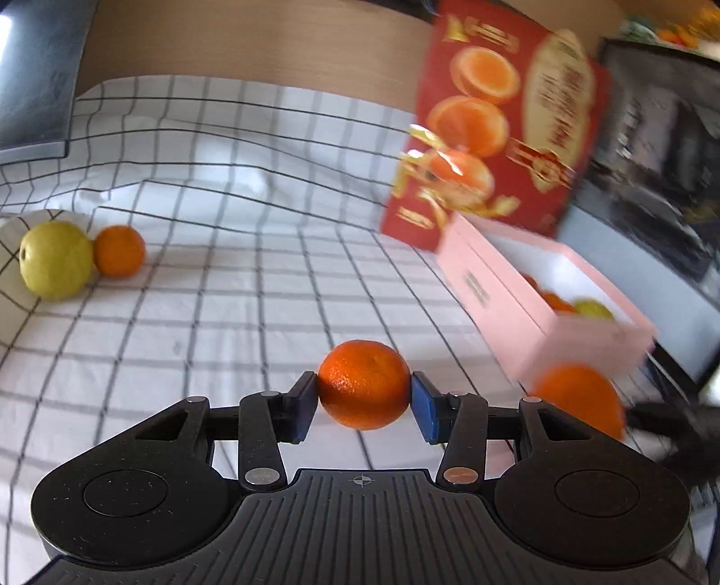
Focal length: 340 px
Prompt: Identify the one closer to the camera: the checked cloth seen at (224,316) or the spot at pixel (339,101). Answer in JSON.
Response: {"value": "checked cloth seen at (224,316)"}

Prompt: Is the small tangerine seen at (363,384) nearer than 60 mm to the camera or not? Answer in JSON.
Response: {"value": false}

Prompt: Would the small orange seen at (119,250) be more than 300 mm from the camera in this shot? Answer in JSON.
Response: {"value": false}

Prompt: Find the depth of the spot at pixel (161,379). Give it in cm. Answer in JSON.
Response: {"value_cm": 16.7}

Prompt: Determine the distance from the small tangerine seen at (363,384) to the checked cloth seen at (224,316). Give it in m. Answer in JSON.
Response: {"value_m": 0.136}

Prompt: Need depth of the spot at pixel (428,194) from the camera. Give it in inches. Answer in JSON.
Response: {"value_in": 15.3}

